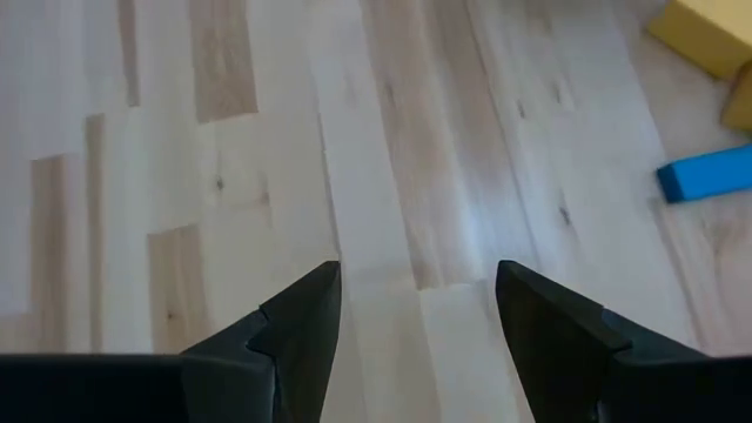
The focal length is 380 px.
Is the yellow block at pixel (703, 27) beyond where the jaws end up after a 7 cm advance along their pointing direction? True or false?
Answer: True.
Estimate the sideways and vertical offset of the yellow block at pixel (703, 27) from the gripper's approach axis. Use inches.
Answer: 7.4 in to the right, 3.2 in up.
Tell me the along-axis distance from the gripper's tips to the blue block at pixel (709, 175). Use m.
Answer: Approximately 0.122 m.
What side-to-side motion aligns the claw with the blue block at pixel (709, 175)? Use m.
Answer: 0.183 m to the right.
